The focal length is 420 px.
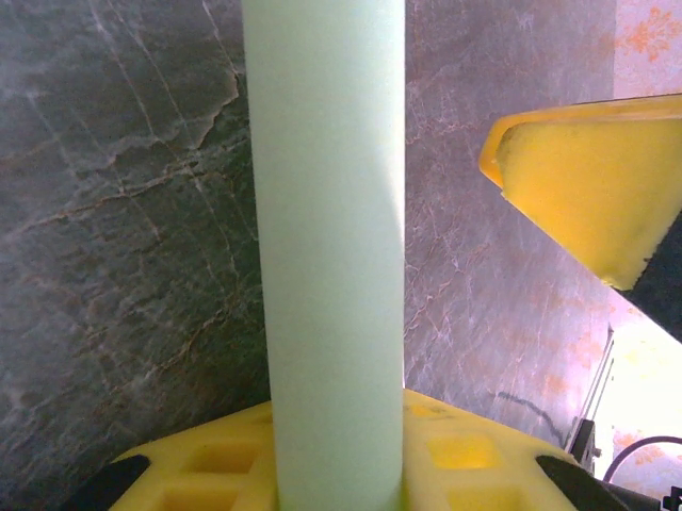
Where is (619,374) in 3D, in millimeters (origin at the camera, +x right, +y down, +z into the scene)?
(411, 171, 601)

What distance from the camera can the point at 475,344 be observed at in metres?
0.194

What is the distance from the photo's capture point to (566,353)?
1.163 ft

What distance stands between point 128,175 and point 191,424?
4.8cm

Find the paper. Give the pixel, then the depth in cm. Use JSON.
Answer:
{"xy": [330, 213], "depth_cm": 4.3}

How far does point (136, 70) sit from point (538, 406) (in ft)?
1.020

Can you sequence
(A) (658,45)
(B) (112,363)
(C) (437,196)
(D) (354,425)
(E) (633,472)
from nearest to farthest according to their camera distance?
(D) (354,425) → (B) (112,363) → (C) (437,196) → (A) (658,45) → (E) (633,472)

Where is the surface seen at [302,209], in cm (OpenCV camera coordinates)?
(-0.4, -0.5, 4.4)

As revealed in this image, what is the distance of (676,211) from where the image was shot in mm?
75

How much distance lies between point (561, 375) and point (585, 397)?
0.477 feet

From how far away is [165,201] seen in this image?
0.248 ft

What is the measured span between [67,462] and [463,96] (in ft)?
0.562

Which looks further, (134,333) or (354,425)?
(134,333)

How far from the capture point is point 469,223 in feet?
0.594

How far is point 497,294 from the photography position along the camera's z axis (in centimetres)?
21.2

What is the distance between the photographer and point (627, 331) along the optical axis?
589 mm

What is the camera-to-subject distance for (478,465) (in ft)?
0.228

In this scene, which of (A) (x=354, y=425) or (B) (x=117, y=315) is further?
(B) (x=117, y=315)
